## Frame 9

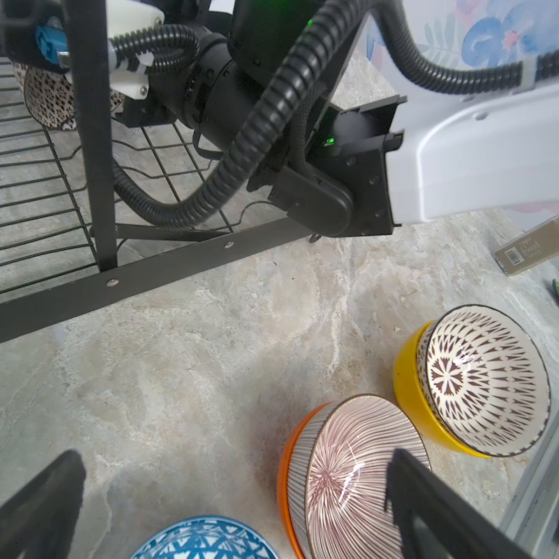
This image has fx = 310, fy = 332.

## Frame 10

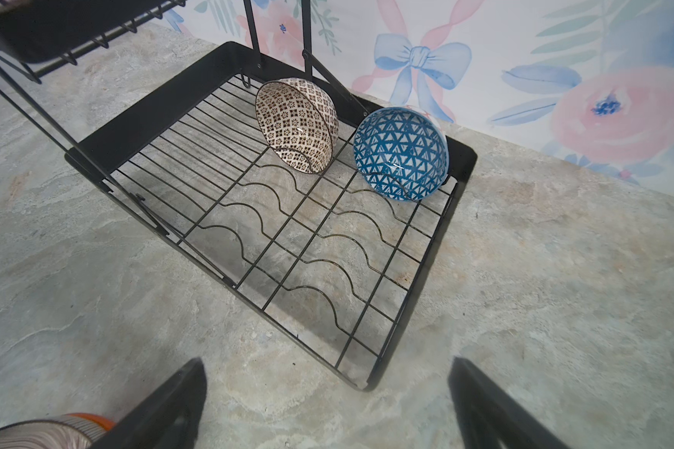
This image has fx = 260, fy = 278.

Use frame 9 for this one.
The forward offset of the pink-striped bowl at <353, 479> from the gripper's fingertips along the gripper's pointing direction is 9 centimeters.
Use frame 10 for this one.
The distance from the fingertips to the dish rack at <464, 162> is 31 centimeters.
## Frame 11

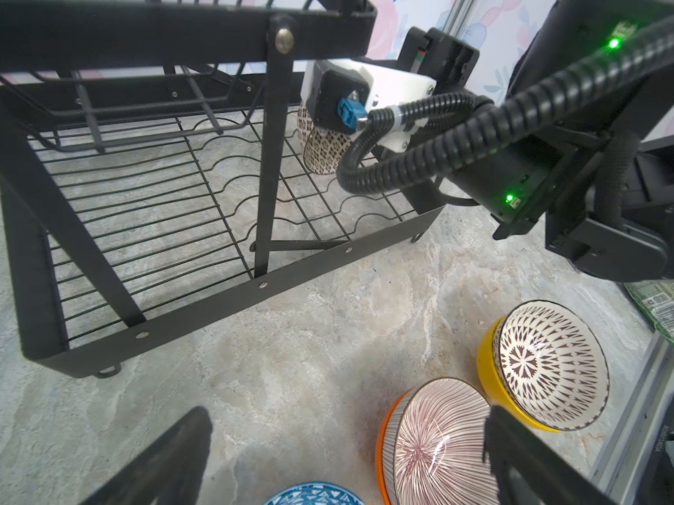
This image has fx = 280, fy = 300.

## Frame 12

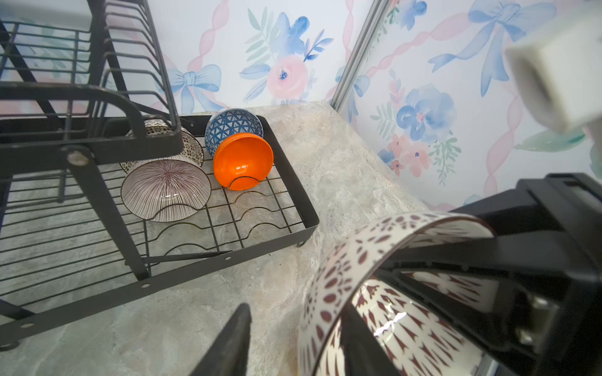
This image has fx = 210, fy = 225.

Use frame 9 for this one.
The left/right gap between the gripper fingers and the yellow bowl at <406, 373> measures 15 centimeters right.
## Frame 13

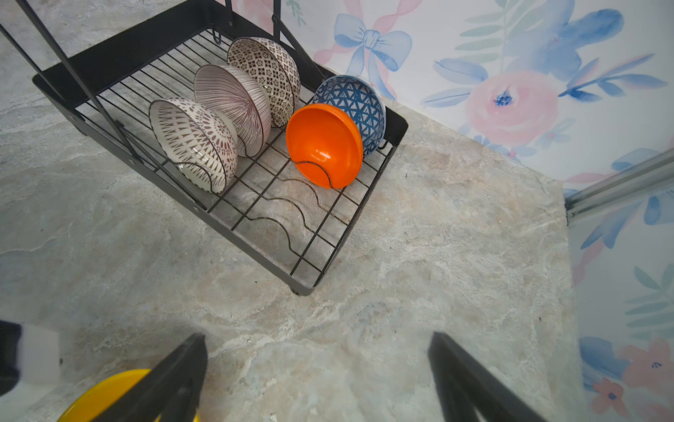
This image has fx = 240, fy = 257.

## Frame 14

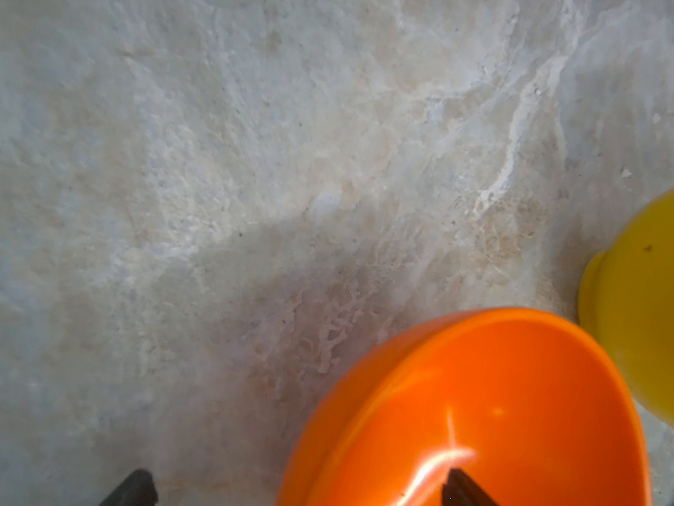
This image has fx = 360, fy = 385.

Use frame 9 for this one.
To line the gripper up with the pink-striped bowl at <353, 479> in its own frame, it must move 15 centimeters down.
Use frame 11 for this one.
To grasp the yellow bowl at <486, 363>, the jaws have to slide right.
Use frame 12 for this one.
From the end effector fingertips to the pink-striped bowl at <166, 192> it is 33 centimeters.
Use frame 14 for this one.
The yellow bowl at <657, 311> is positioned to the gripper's right.
